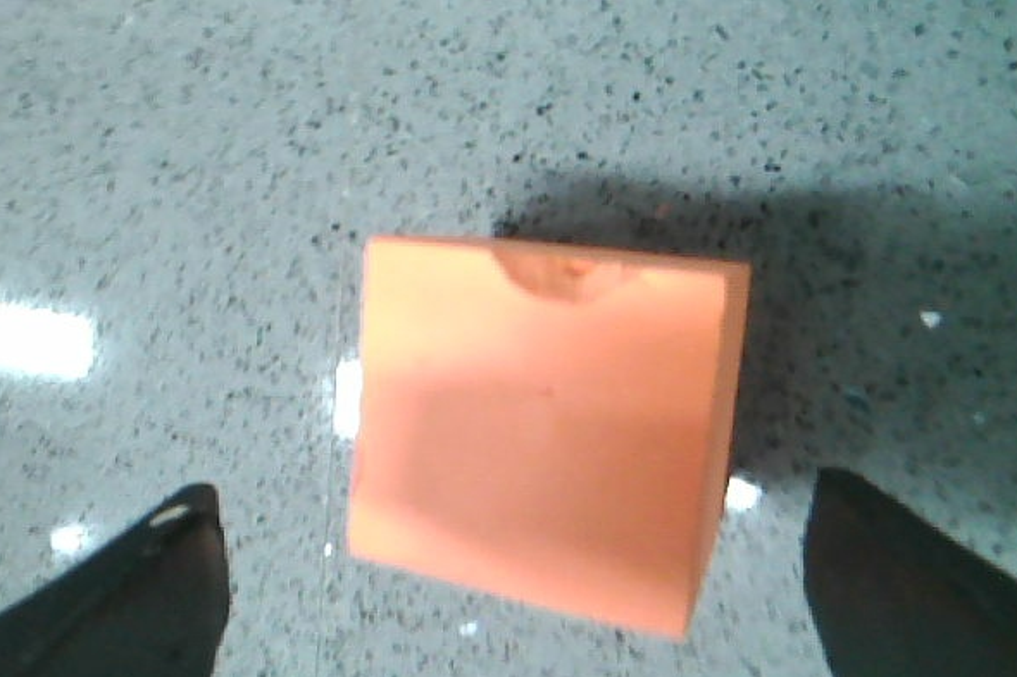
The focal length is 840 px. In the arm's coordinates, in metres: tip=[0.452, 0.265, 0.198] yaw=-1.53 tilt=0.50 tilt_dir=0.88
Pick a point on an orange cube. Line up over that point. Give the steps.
Orange cube: pixel (550, 385)
Spot straight below the gripper: (552, 522)
Gap right in the picture ≈ 0.001 m
Gap up in the picture ≈ 0.021 m
Picture right, in the arm's axes = (cos(yaw), sin(yaw)) = (cos(-1.53), sin(-1.53)) = (0.041, -0.999)
Picture up, in the arm's axes = (-sin(yaw), cos(yaw)) = (0.999, 0.041)
Move = gap right × picture right + gap up × picture up = 0.001 × (0.041, -0.999) + 0.021 × (0.999, 0.041) = (0.021, 0.000) m
Target = tip + move = (0.452, 0.265) + (0.021, 0.000) = (0.473, 0.265) m
Distance to move = √(0.021² + 0.000²) = 0.021 m
Lined up to begin with (within 0.02 m)? 0.021 ≥ 0.02, so no
